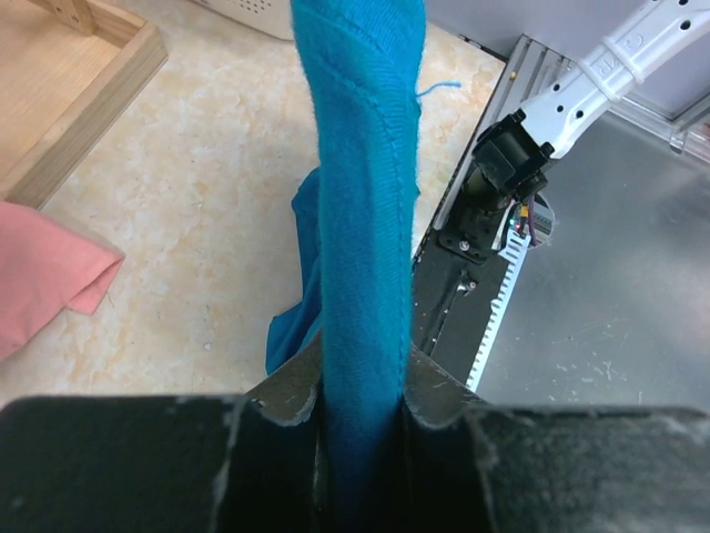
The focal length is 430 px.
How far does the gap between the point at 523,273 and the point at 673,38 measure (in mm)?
297

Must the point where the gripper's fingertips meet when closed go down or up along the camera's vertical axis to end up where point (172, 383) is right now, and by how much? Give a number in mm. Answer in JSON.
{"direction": "down", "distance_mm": 107}

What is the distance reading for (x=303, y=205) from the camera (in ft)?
1.796

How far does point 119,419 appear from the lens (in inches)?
1.36

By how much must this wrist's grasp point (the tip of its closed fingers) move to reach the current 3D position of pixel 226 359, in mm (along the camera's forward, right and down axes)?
(337, -151, 84)

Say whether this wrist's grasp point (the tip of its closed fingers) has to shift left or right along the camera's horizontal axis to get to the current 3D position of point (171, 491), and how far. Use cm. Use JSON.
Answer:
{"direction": "left", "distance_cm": 1.7}

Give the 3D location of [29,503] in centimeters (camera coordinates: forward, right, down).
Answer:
(3.1, -2.4, 1.7)

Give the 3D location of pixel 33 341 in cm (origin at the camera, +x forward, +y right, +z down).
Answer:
(45.8, -35.0, 7.9)

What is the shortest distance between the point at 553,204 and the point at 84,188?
0.617 meters

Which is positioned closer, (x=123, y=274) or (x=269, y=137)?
(x=123, y=274)

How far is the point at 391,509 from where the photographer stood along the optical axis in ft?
0.262

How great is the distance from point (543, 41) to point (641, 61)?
0.379m

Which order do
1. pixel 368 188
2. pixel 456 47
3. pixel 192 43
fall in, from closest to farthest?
pixel 368 188 < pixel 192 43 < pixel 456 47

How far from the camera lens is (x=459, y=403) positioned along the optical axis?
7.6 centimetres

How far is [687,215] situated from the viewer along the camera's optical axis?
654 millimetres

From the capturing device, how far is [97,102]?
19.96 inches

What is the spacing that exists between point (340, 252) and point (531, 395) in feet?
1.732

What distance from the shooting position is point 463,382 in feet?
0.284

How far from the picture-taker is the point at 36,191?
1.580ft

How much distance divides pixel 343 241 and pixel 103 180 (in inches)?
21.98

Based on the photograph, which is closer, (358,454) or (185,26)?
(358,454)

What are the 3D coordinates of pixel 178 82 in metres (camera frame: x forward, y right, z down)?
(0.581, -0.247, -0.249)

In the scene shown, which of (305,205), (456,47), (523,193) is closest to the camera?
(523,193)

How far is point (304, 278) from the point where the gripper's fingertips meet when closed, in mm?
383

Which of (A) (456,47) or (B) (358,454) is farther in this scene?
(A) (456,47)

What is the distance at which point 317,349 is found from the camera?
109 millimetres

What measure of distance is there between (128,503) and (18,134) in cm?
65.0
